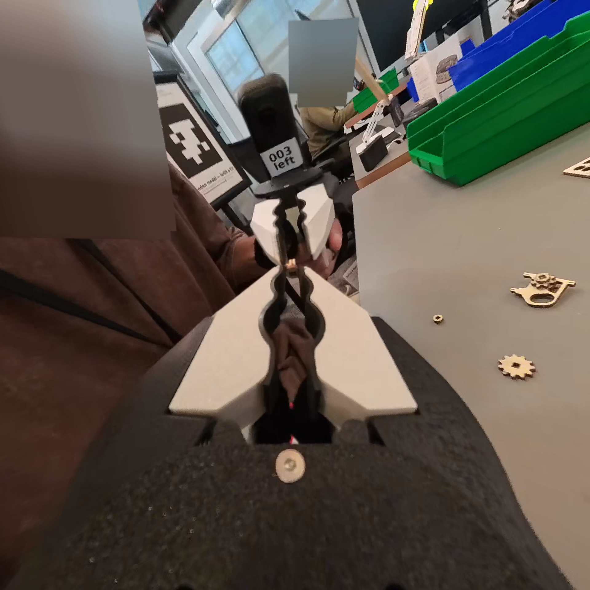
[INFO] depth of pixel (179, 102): 24 inches
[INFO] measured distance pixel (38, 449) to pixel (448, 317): 13 inches
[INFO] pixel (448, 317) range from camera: 10 inches
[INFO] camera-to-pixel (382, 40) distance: 108 inches
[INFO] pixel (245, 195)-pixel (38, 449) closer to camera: Pixel (38, 449)
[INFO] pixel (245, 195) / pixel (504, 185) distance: 179 inches
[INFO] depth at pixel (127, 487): 2 inches
